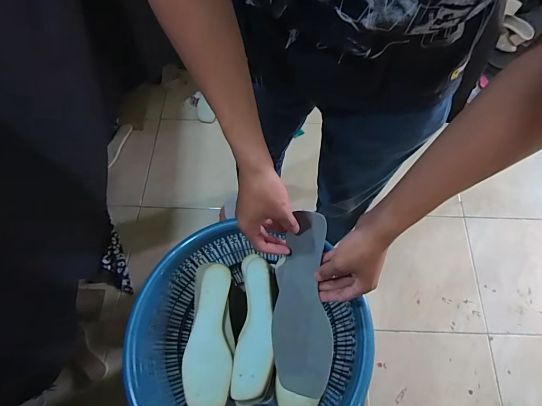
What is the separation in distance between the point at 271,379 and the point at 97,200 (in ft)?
2.763

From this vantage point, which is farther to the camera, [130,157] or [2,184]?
[130,157]

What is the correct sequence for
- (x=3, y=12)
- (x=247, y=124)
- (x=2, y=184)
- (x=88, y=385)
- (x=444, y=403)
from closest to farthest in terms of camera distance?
(x=247, y=124)
(x=3, y=12)
(x=2, y=184)
(x=444, y=403)
(x=88, y=385)

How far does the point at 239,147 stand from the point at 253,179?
1.69 inches

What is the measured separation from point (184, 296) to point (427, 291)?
0.851m

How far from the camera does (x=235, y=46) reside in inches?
14.44

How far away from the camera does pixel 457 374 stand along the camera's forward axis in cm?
103.7

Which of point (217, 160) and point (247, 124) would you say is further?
point (217, 160)

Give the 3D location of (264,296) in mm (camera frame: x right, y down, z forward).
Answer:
(-11, 174, 642)

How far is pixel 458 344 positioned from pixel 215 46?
115.8cm

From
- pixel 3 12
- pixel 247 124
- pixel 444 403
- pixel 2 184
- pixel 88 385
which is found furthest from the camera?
pixel 88 385

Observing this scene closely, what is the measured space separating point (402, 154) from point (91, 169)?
938 millimetres

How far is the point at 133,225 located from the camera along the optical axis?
4.215 ft

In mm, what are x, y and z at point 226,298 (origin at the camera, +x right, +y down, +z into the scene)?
(-82, 179, 645)

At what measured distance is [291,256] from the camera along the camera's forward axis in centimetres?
50.4

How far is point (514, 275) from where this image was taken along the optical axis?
3.799ft

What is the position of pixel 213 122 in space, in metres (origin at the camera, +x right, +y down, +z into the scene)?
(-0.242, -0.346, 1.455)

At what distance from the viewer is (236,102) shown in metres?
0.382

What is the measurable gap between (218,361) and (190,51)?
0.507 m

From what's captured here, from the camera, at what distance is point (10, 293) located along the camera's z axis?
81.7 centimetres

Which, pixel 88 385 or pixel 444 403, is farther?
pixel 88 385

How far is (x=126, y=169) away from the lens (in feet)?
4.497

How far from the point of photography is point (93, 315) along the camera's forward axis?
1157 millimetres
